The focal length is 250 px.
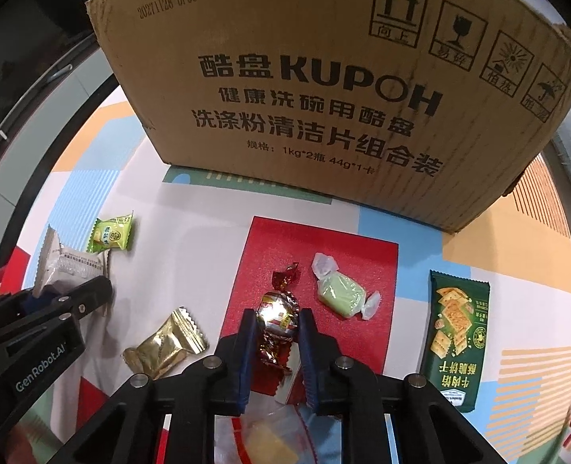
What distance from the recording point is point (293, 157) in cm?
13.3

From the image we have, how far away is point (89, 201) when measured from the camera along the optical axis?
178 millimetres

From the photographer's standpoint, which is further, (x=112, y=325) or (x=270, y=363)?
(x=112, y=325)

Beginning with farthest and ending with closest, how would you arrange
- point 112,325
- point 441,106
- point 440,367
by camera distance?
point 112,325, point 440,367, point 441,106

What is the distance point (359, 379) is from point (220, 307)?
0.305 feet

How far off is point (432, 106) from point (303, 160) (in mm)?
76

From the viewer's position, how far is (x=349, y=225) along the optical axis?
0.152 m

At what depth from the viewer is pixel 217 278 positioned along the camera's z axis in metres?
0.141

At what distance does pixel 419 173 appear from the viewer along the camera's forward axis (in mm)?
109

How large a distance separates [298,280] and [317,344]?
0.056 meters

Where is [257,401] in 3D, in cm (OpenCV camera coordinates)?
(-1.5, 9.1, 10.8)

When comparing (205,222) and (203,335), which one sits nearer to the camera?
(203,335)

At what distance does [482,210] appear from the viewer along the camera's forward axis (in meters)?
0.110

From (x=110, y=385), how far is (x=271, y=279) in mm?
137

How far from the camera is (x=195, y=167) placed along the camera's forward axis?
0.171 meters

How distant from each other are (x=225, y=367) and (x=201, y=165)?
13.9 centimetres

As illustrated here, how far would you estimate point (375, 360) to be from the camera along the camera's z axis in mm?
116

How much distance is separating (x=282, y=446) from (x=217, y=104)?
6.96 inches

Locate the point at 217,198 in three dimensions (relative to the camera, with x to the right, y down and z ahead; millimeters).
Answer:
(-48, -24, 166)

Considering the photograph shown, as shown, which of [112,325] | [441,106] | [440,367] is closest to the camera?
[441,106]

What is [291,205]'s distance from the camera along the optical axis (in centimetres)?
16.0

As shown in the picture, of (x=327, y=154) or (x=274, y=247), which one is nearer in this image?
(x=327, y=154)

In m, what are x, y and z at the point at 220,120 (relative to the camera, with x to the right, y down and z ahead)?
(-0.034, -0.060, 0.118)
